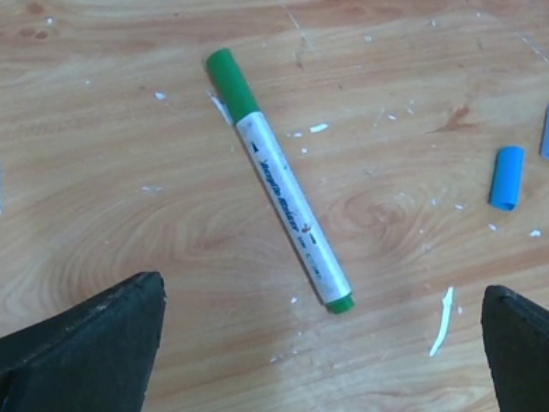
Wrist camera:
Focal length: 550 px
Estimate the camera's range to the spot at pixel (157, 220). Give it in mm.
Maybe 227 mm.

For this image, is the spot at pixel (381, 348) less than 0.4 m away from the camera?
Yes.

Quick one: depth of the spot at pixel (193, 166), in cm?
About 23.4 cm.

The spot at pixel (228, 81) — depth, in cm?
About 23.6 cm from the camera.

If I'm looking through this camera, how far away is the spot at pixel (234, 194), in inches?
9.3 in.

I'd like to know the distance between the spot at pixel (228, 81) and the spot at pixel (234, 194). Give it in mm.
The distance is about 47 mm.

